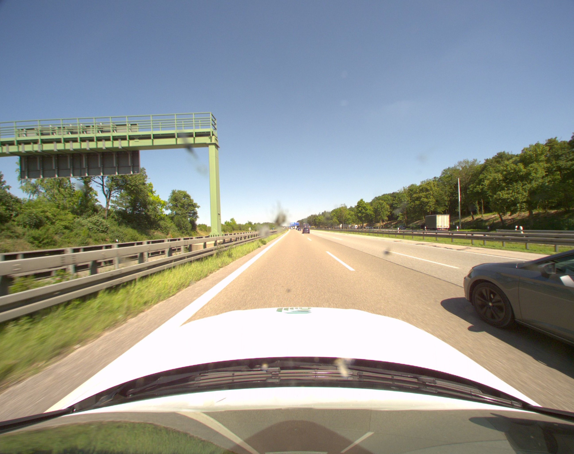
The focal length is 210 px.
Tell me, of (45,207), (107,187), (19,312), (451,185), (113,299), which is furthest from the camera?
(451,185)

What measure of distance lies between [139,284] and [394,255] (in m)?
10.5

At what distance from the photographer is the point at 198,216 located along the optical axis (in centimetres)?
5895

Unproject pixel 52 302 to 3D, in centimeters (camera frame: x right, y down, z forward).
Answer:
(-357, 113, 321)

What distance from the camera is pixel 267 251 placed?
13.6 meters

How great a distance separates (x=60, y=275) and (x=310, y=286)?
5.99 m

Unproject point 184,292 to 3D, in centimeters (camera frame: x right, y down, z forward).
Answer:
(-253, 156, 511)

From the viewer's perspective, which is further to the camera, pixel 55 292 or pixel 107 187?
pixel 107 187

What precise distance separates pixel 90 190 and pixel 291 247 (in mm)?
38630

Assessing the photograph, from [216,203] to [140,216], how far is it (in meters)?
35.7

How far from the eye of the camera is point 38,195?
4149cm

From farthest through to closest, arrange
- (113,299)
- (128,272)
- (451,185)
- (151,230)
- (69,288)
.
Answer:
(451,185)
(151,230)
(128,272)
(113,299)
(69,288)

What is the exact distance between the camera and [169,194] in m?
53.9

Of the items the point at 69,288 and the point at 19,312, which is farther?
the point at 69,288

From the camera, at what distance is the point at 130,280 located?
16.4 feet

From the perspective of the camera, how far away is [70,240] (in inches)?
996

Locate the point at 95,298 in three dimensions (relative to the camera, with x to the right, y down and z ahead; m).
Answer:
(-3.54, 1.29, 3.89)

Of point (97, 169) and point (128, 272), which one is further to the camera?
point (97, 169)

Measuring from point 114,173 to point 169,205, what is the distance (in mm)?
41684

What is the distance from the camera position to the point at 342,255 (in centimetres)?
1104

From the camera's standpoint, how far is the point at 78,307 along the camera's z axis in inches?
141

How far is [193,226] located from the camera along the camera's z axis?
62.2m

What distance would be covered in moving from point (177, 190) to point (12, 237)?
37175 millimetres
